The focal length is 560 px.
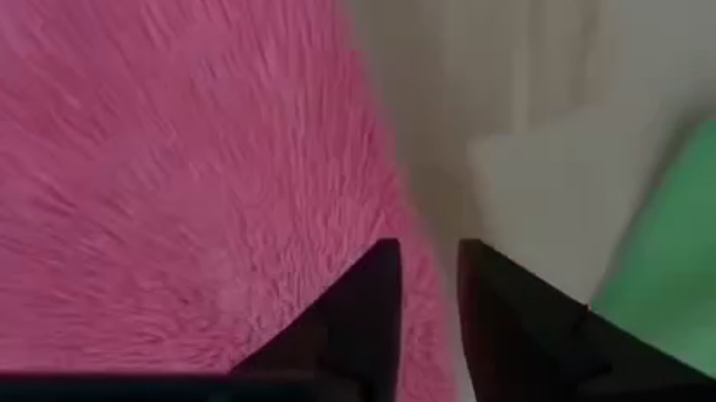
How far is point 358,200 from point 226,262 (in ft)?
0.11

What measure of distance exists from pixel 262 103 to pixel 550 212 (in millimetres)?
77

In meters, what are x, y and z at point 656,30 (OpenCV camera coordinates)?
(0.077, -0.044, 0.139)

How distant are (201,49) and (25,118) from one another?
0.137 ft

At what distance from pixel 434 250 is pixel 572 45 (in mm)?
62

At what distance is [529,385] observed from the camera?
7.0 cm

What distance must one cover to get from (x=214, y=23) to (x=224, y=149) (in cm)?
2.9

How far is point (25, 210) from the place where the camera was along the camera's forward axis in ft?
0.43

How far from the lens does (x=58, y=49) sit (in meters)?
0.13

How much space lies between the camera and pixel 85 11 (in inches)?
4.96

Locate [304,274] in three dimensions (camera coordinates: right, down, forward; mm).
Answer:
(-13, 18, 138)

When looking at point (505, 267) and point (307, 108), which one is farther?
point (307, 108)

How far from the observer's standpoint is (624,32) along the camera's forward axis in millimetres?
138

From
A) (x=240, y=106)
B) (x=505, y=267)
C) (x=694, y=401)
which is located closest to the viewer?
(x=694, y=401)

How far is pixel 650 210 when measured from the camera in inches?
5.62

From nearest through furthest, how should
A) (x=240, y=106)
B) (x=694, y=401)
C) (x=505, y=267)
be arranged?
(x=694, y=401) → (x=505, y=267) → (x=240, y=106)

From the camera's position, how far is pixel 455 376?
144 millimetres

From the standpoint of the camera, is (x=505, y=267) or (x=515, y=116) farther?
(x=515, y=116)

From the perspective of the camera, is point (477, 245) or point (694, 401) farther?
point (477, 245)

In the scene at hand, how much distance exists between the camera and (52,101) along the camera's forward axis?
0.419 feet

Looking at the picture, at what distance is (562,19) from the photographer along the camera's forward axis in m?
0.14

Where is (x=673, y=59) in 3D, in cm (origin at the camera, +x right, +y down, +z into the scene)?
(8.2, -3.7, 14.0)
